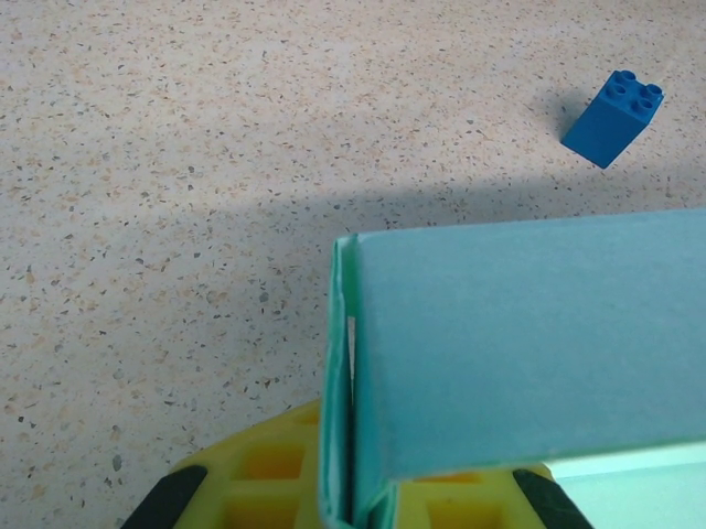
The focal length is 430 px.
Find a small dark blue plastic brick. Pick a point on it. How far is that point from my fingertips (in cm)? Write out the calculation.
Where the fingertips would meet: at (358, 421), depth: about 9.3 cm
Small dark blue plastic brick: at (626, 104), depth: about 23.7 cm
Ahead = object depth - fingertip depth = 23.7 - 9.3 = 14.4 cm
Right of the fingertips: about 15.1 cm
Down from the fingertips: about -12.4 cm
Straight-line distance = sqrt(ahead^2 + right^2 + down^2) = sqrt(14.4^2 + 15.1^2 + (-12.4)^2) = 24.3 cm
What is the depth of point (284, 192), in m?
0.228
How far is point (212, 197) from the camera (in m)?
0.221
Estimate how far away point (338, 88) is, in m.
0.270
